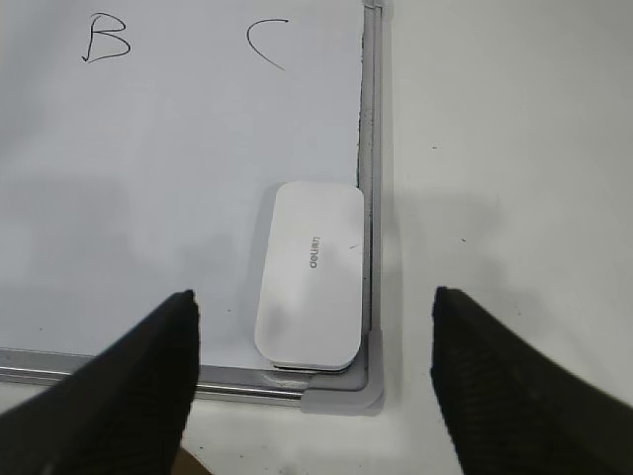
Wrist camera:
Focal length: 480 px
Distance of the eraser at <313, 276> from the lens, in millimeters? 301 millimeters
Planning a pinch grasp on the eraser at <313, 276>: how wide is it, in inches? 2.4 inches
